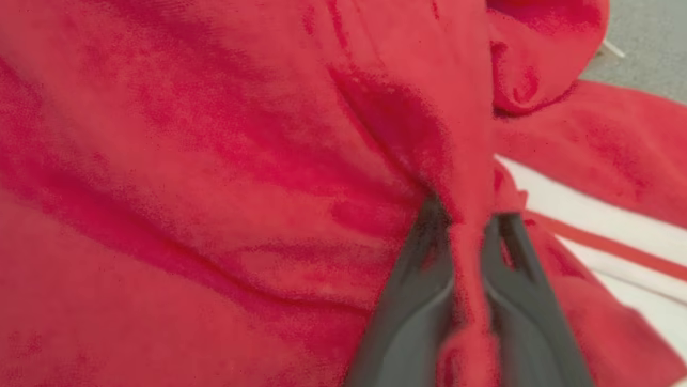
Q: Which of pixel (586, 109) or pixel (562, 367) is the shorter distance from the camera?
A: pixel (562, 367)
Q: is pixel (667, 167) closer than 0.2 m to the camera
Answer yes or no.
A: yes
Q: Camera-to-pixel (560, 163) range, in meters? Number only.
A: 0.120
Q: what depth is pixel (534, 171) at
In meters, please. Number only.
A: 0.121
